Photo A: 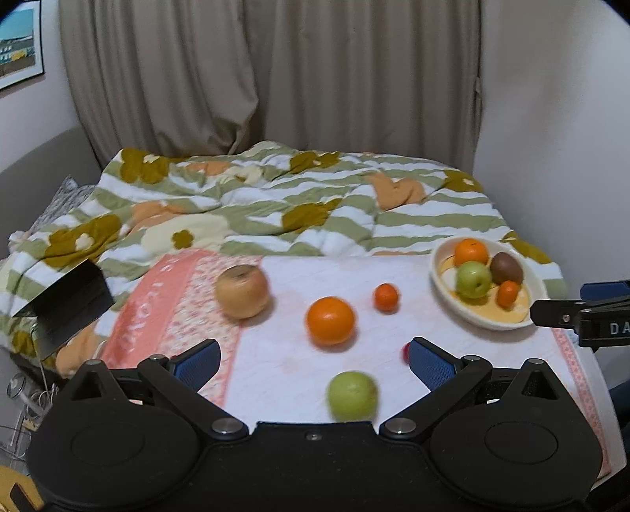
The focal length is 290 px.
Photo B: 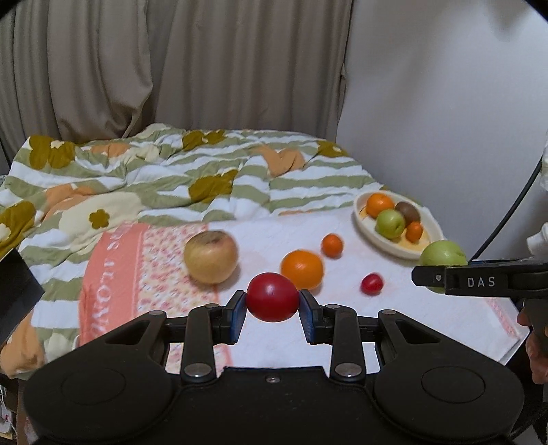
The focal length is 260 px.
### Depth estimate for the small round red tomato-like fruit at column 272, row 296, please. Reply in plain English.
I'd estimate 13.7 centimeters.

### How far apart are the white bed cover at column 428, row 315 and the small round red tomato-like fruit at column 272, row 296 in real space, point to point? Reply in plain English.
Looks like 32.1 centimeters.

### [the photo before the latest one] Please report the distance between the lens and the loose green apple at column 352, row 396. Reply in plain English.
Roughly 25.4 centimeters from the viewpoint.

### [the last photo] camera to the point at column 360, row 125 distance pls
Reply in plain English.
I'd estimate 127.7 centimeters.

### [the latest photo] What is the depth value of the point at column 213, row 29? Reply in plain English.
Depth: 99.1 centimeters.

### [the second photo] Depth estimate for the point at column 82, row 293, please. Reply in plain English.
26.4 centimeters or so.

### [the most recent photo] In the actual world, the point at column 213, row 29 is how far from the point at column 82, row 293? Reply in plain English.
I'd say 138.6 centimeters.

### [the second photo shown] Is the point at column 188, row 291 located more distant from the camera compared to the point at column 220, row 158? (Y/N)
N

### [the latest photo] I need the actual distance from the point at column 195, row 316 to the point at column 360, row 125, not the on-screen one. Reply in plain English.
Close to 144.9 centimeters.

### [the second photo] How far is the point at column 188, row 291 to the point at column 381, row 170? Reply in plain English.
My estimate is 119.0 centimeters.

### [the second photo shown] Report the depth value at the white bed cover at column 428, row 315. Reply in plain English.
Estimated at 33.1 centimeters.

